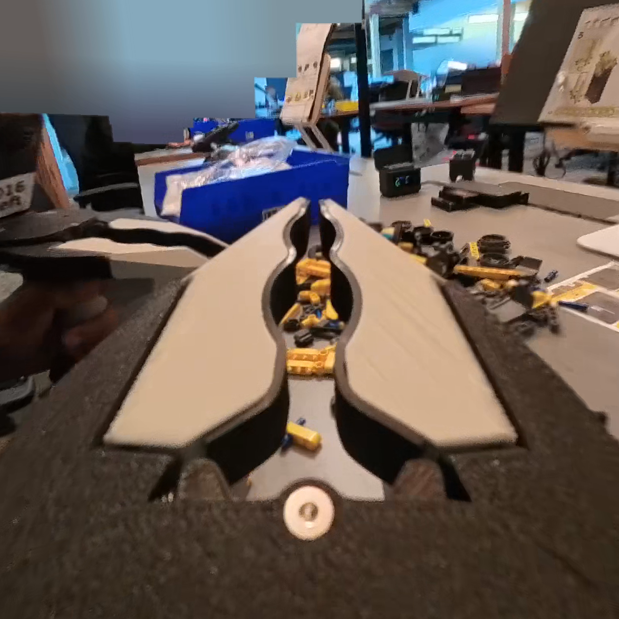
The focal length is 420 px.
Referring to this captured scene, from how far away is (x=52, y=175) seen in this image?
1.60 meters

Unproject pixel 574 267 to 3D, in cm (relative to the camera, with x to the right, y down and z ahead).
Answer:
(29.2, -5.0, 45.7)

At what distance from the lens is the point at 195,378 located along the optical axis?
0.254 ft

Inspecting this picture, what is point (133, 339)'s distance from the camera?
3.33 inches

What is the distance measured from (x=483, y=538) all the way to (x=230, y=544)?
0.03m

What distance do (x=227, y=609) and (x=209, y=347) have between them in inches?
1.65

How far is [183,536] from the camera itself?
5.5cm

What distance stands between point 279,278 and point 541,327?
33.7 centimetres

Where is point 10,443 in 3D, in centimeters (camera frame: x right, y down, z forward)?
(-4.5, 1.9, 6.9)

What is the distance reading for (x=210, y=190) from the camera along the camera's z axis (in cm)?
57.5

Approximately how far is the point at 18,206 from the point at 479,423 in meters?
0.34

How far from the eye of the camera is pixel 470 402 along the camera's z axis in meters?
0.07

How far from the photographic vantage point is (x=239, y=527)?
0.183ft

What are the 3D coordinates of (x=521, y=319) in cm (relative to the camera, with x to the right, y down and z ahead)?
(18.3, 0.5, 36.6)

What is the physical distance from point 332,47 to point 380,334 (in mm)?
5236

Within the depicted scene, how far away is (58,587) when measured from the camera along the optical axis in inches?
2.04

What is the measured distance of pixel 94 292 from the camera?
0.29 m
